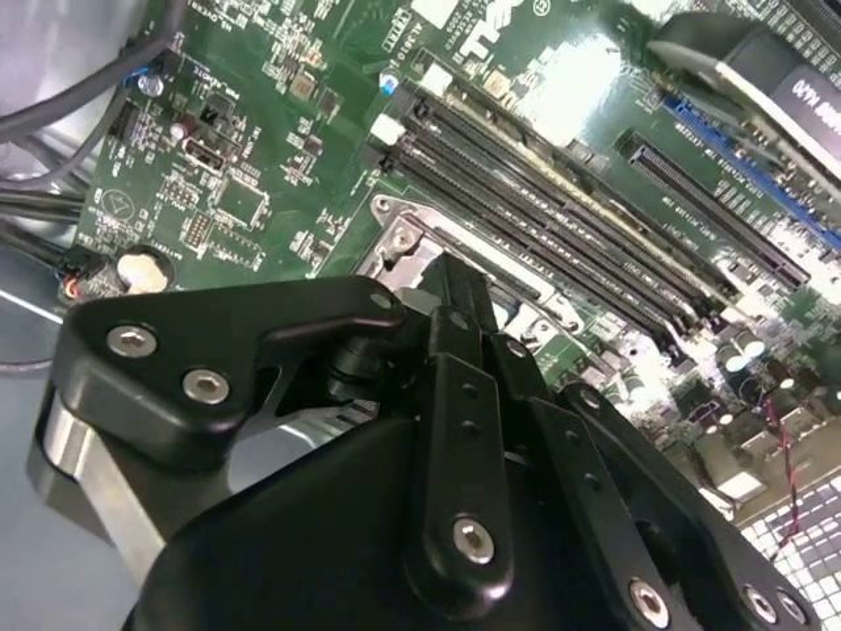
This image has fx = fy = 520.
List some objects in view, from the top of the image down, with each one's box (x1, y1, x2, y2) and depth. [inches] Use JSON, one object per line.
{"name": "black cable", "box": [0, 0, 188, 143], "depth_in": 5.2}
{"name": "green motherboard", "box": [78, 0, 841, 385], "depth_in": 7.5}
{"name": "black cable", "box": [0, 85, 129, 193], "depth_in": 7.0}
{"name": "black cable", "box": [14, 135, 89, 193], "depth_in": 8.1}
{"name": "black cable", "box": [0, 187, 84, 209], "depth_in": 8.4}
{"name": "black cable", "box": [0, 204, 80, 225], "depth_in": 8.5}

